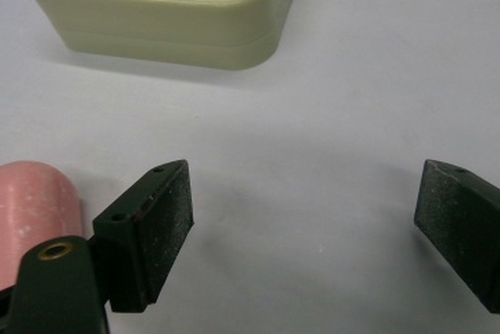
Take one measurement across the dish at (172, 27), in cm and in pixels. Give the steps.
True size ≈ 11.2 cm
Edges: (60, 35), (279, 35)
Size in pixels = 279 - 60 = 219 px
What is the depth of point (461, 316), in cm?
9.1
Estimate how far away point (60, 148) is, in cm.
13.1
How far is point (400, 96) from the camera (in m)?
0.135
